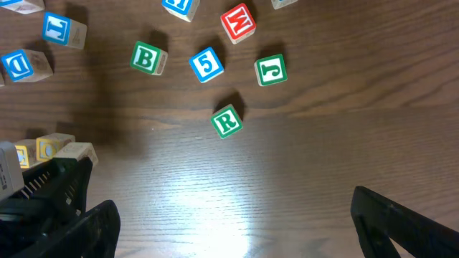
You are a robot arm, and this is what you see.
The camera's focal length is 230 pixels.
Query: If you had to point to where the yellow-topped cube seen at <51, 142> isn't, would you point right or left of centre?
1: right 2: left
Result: 1
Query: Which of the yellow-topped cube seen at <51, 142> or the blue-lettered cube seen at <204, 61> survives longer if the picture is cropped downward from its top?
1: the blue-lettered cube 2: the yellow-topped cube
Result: 2
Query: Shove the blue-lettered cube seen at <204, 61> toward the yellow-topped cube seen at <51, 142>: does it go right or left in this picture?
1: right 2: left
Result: 2
